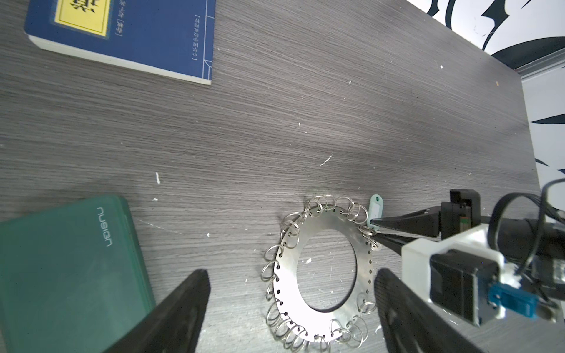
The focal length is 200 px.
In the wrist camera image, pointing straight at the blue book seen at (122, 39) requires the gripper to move up.
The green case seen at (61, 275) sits 6.1 in from the gripper's fingertips.
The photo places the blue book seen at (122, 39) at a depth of 6.9 in.
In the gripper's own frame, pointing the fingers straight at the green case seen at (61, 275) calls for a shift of 5.9 in left and 1.2 in down.
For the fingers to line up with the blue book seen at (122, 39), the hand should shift 5.7 in left.
